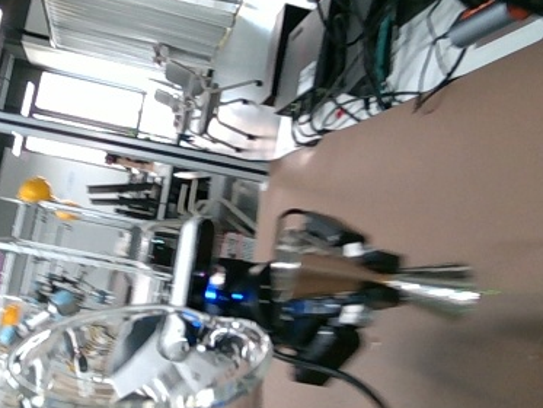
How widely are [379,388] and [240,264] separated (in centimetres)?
31.7

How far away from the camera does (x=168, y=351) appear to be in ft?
0.44

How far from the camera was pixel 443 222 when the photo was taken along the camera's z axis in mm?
640

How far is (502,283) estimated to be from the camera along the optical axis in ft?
1.75

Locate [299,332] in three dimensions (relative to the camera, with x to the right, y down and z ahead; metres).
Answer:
(0.019, 0.095, 0.423)

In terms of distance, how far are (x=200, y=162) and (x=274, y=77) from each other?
25.9 cm

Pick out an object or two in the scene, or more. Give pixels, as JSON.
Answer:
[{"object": "clear glass cup", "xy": [136, 402]}]

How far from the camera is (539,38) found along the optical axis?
56.1cm

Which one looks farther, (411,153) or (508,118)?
(411,153)

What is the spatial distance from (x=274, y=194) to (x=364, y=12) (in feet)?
1.58

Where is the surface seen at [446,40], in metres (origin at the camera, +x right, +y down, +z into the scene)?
(0.212, -0.201, 0.713)

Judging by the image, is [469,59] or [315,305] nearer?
[315,305]

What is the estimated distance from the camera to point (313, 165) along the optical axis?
1.06m

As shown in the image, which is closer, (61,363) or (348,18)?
(61,363)

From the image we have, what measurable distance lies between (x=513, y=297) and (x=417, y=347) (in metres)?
0.15

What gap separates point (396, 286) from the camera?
1.290 ft

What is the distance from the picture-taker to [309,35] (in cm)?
109.9

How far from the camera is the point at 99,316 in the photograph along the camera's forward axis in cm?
13.7
